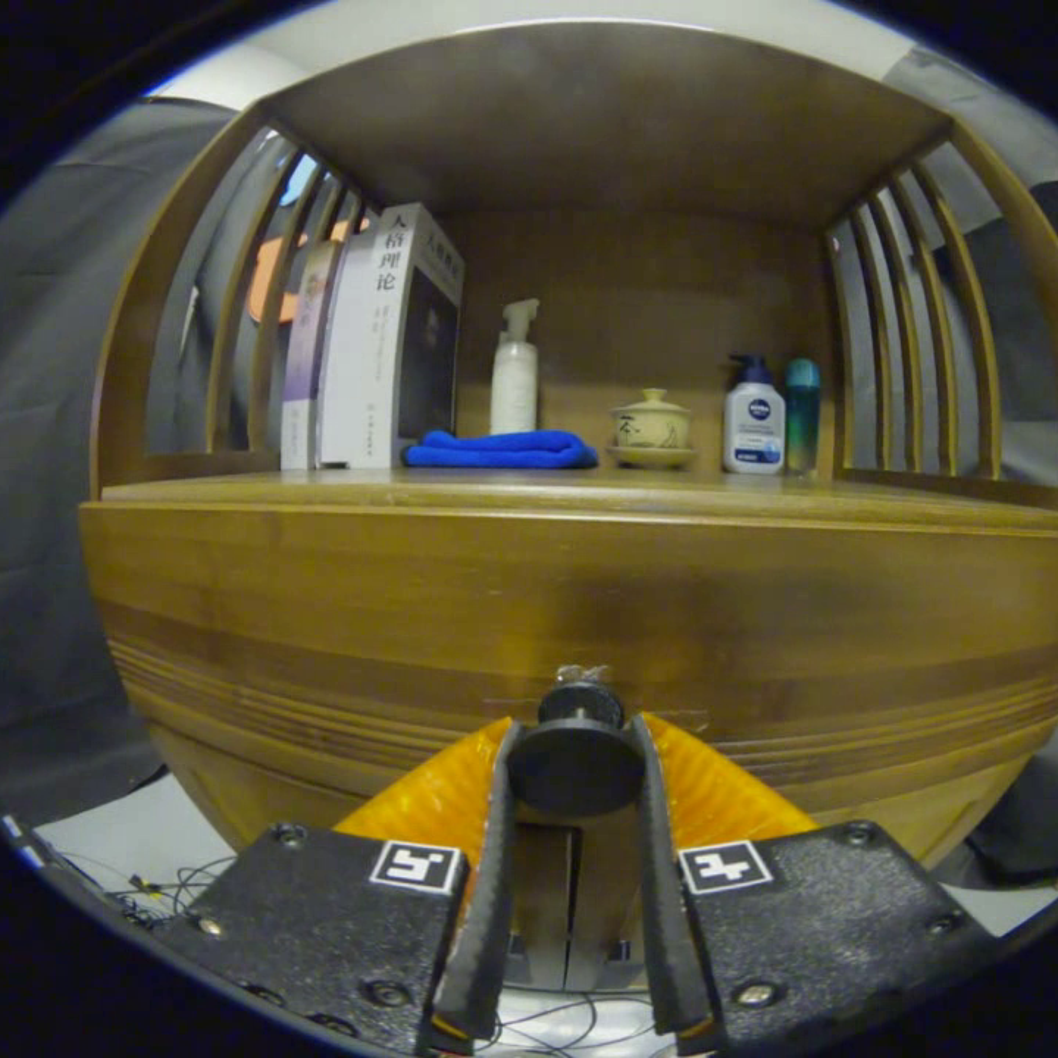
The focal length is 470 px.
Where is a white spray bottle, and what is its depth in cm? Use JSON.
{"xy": [515, 375], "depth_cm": 41.7}
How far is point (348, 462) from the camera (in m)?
0.323
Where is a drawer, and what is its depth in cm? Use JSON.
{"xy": [808, 661], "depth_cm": 14.0}
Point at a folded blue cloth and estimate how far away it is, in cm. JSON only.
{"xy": [500, 450], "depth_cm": 34.0}
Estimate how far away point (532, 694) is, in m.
0.143
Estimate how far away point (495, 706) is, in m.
0.145
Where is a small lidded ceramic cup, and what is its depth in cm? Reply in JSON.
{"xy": [650, 428], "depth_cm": 39.5}
